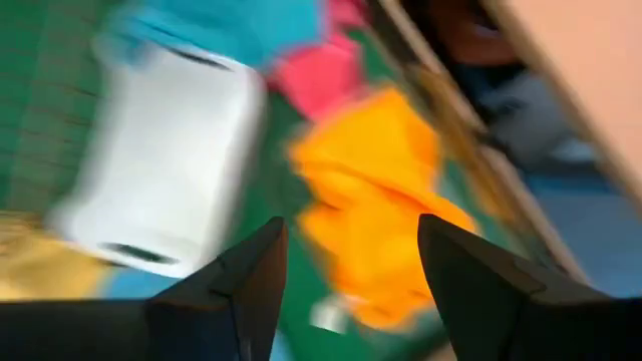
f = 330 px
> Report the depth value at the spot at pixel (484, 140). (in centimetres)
33 cm
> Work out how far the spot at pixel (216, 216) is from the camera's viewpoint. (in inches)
11 in
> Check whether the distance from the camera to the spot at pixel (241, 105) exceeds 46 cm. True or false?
false
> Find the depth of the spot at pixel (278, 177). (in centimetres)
36 cm
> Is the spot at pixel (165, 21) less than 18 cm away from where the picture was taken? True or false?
false
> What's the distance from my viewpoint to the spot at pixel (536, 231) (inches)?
13 in
